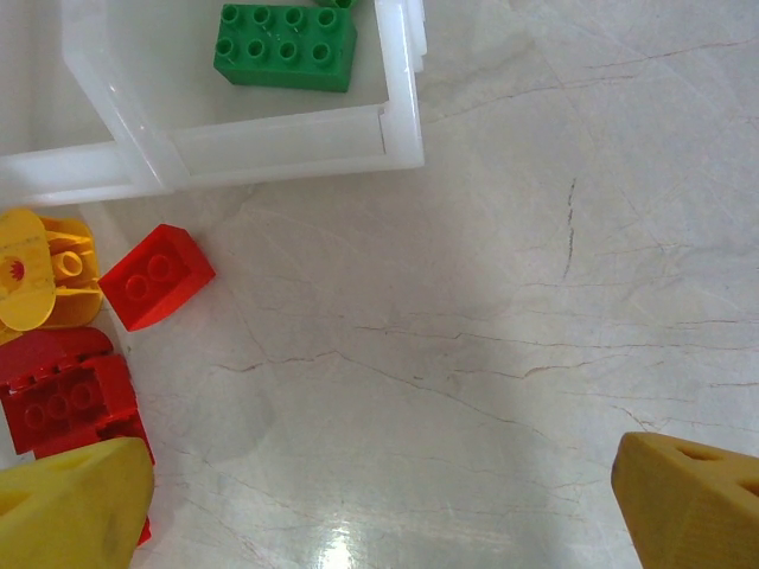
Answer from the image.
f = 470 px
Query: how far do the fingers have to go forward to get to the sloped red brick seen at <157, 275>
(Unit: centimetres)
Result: 14.0 centimetres
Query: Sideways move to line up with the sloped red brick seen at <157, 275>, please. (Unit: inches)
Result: left 4.3 inches
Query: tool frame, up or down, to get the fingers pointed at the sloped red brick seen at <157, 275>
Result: down
